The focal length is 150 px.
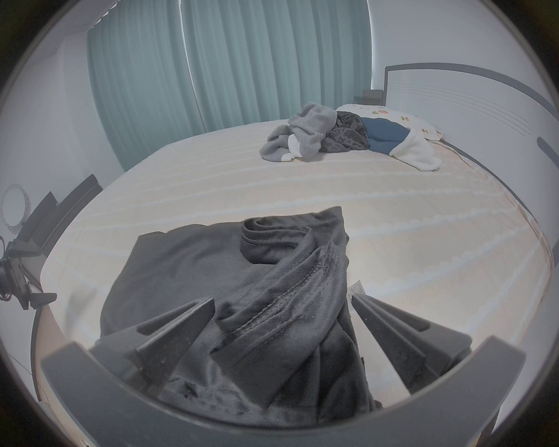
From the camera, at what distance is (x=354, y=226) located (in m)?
0.187

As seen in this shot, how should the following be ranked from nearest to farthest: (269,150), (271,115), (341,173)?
(341,173) → (269,150) → (271,115)

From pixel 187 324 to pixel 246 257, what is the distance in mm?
92

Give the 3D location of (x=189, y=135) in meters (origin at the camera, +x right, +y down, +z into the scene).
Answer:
(-0.980, -0.972, 1.372)

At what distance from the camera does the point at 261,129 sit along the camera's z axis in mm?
775

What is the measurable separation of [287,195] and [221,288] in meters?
0.176

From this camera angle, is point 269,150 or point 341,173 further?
point 269,150

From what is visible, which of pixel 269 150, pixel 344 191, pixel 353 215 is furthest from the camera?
pixel 269 150

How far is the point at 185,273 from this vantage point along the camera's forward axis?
5.42 inches

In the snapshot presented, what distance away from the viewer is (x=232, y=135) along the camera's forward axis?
0.757m

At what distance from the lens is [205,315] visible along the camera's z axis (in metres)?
0.075

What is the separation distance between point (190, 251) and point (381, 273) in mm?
207

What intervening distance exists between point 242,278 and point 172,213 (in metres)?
0.228

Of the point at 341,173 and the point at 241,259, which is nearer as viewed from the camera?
the point at 241,259

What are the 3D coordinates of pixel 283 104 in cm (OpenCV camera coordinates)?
(4.2, -111.7, 119.9)

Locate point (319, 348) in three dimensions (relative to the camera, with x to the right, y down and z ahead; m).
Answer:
(0.028, 0.085, 0.083)

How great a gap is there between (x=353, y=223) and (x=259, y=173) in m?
0.227

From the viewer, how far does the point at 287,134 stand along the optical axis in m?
0.421

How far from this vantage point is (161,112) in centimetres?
114.2

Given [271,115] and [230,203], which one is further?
[271,115]

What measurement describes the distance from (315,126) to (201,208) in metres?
0.319

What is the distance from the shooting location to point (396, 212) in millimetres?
195

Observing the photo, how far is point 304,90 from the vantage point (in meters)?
1.097
